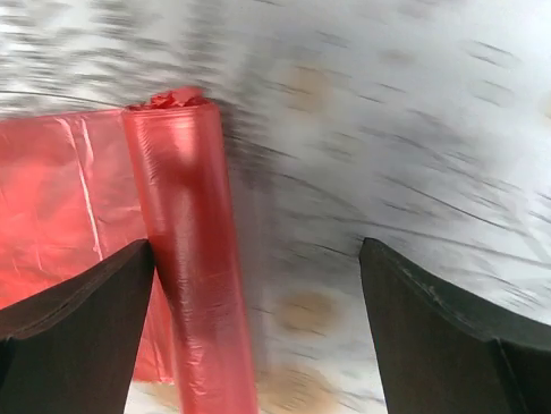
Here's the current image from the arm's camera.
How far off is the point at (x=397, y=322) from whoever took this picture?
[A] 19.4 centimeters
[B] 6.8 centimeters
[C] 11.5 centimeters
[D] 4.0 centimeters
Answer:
C
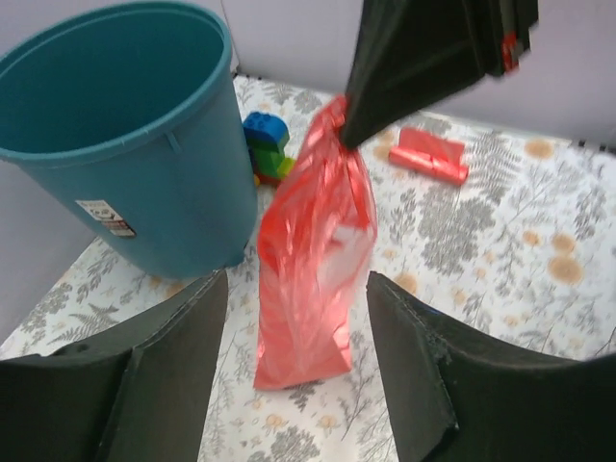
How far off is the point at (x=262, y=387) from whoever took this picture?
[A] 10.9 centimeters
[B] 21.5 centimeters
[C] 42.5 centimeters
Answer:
C
